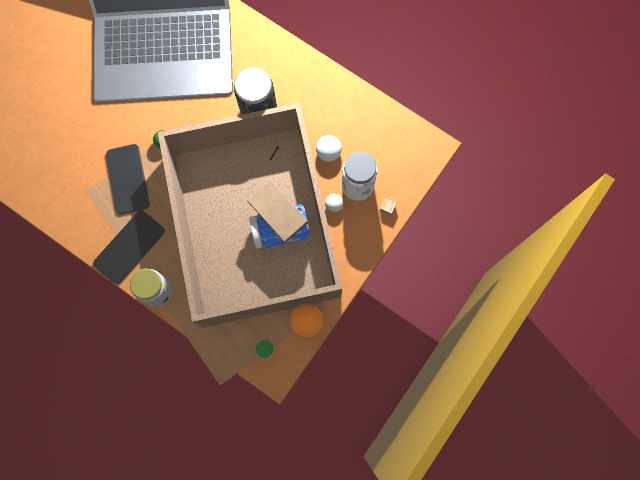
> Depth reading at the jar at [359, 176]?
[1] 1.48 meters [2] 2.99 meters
1
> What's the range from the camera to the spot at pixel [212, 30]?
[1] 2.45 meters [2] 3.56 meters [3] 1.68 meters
3
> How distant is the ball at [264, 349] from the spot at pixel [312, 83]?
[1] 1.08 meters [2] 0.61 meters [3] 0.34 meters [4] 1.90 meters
2
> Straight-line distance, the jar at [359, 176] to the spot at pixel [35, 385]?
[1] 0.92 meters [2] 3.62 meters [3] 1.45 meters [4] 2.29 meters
3
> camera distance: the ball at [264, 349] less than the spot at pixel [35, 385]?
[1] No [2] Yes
2
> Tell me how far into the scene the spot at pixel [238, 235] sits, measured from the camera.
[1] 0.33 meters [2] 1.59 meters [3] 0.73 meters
2
